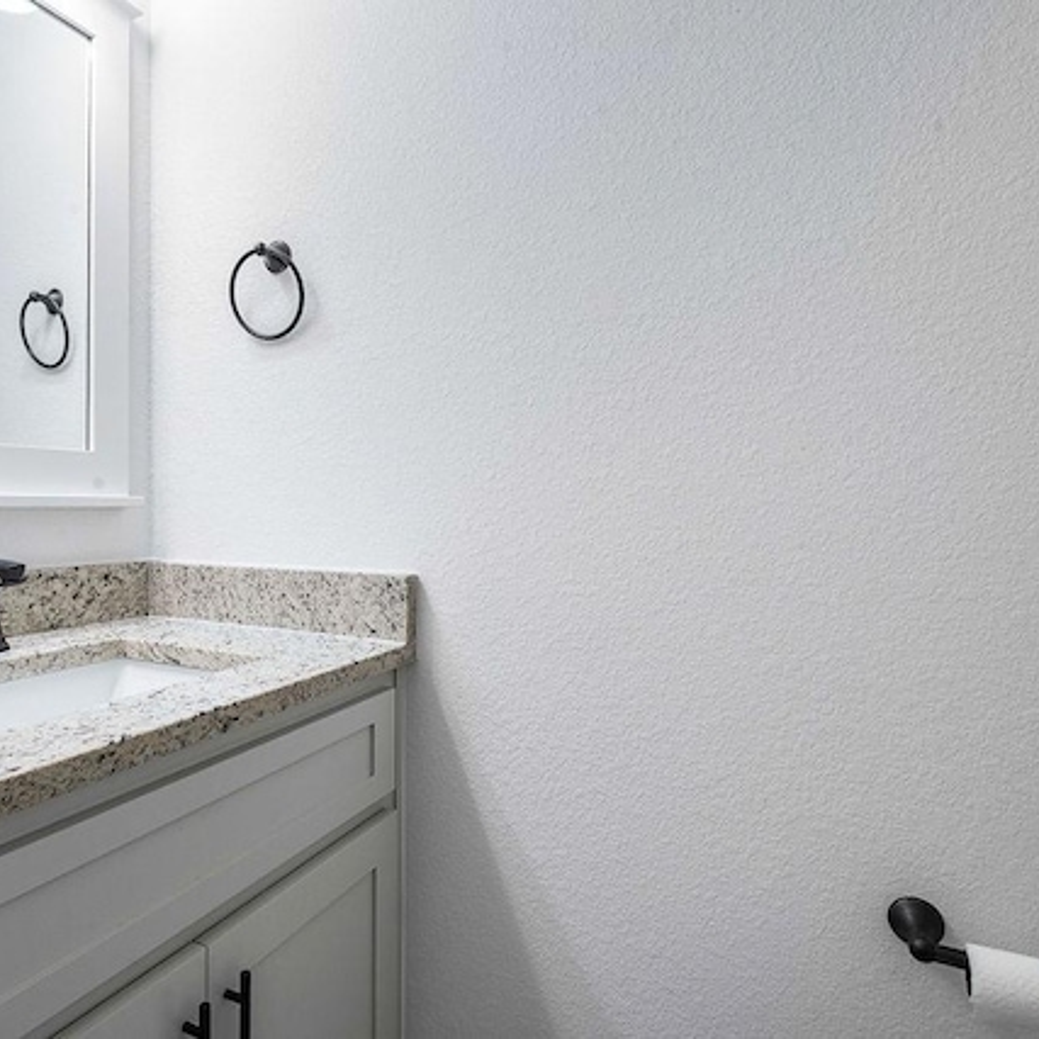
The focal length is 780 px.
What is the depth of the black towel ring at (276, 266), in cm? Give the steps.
Opposite edges: (268, 241), (267, 343)
Actual span ≈ 17.0 cm
Span in the image = √((268 - 267)² + (343 - 241)²) = 102 px
Depth = focal length × actual span / span in the image = 780 × 17.0 / 102 = 130.0 cm
